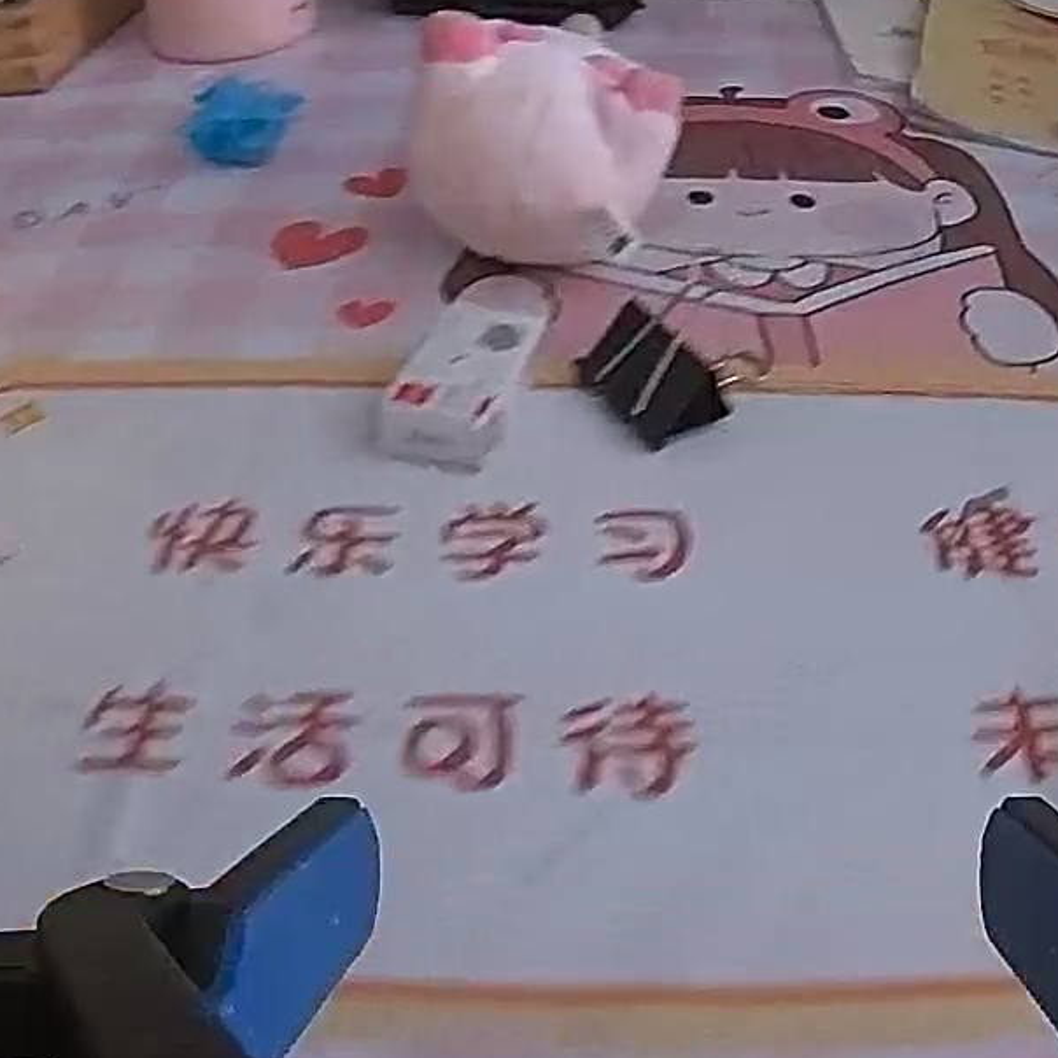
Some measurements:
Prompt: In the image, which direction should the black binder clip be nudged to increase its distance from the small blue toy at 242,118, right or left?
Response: right

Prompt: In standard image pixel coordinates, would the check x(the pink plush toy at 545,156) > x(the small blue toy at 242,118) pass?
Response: yes

